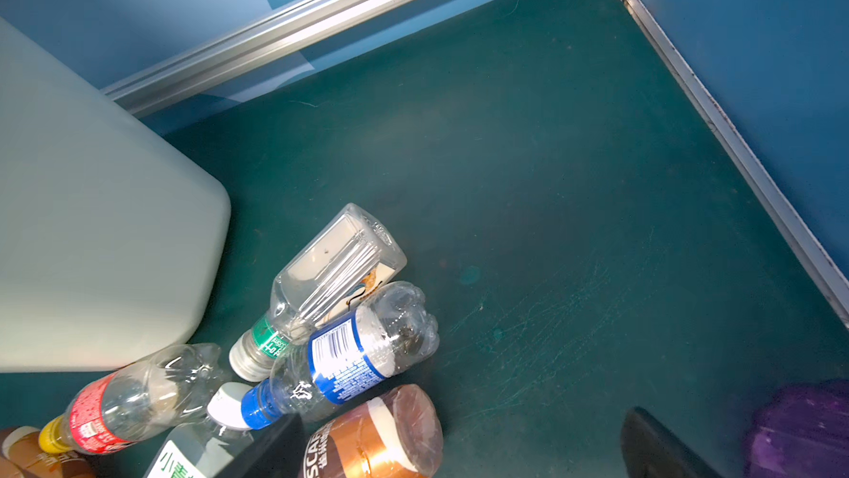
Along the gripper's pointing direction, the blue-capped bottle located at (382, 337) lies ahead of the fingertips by 11 cm.
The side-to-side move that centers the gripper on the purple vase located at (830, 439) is 19 cm right.
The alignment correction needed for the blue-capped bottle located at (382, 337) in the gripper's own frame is 5 cm left and 7 cm down.
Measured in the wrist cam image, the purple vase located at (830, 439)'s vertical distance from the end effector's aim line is 7 cm down.
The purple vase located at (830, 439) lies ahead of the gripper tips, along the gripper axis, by 4 cm.
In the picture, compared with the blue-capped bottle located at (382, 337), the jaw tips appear lower.
